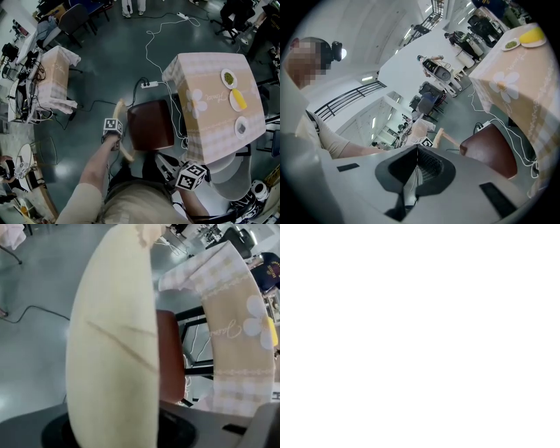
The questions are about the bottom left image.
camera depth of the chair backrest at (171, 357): 38.3 centimeters
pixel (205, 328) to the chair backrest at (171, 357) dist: 126.6 centimeters
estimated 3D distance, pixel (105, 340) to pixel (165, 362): 34.1 centimeters
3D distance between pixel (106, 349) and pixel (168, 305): 112.6 centimeters
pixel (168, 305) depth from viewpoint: 108.6 centimeters
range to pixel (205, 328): 136.4 centimeters
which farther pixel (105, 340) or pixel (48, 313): pixel (48, 313)
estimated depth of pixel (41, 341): 48.4 centimeters
